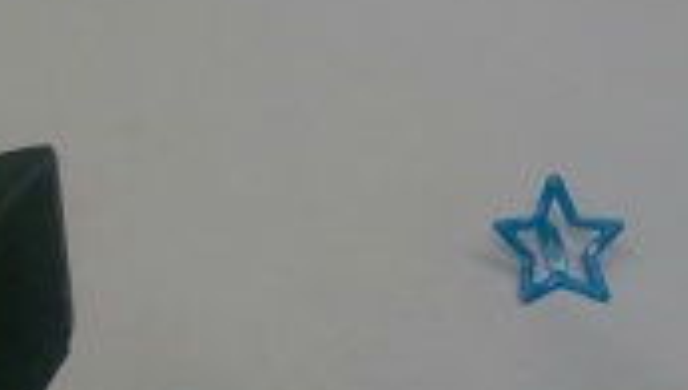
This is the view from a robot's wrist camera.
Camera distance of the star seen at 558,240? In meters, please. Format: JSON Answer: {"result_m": 0.214}
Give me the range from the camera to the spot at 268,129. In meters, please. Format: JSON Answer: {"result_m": 0.248}
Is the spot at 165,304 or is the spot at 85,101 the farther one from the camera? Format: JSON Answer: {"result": "spot at 85,101"}
